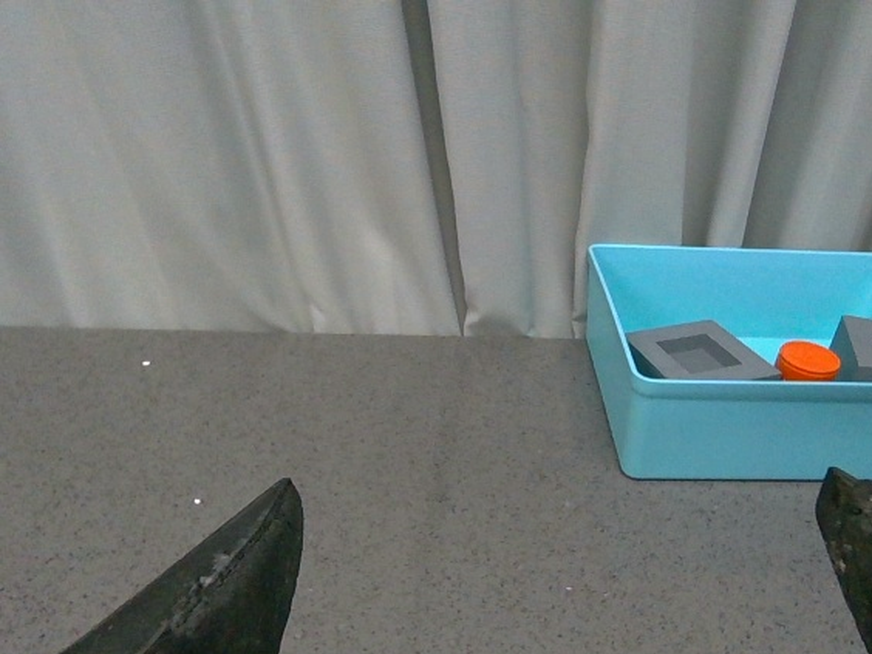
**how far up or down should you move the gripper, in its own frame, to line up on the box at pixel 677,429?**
down by 18.7 centimetres

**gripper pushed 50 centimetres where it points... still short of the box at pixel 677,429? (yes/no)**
no

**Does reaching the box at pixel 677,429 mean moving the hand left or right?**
right

